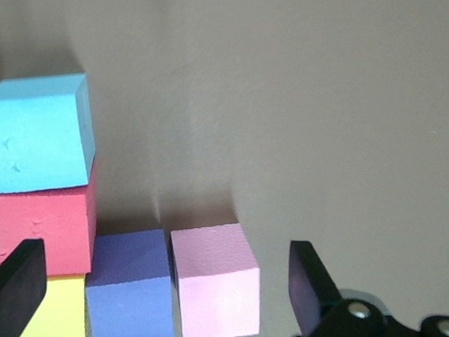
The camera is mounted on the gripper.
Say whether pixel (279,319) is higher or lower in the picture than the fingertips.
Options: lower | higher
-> lower
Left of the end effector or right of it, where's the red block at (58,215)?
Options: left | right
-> left
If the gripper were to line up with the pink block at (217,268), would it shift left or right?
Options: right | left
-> right
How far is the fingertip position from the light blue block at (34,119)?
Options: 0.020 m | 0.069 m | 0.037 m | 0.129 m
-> 0.129 m
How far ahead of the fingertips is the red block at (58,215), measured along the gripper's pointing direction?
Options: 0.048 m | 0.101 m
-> 0.101 m
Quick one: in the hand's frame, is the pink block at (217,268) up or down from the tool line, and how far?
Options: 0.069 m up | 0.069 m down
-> 0.069 m down
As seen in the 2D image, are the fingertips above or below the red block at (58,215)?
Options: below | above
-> below
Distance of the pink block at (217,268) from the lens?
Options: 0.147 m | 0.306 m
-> 0.306 m
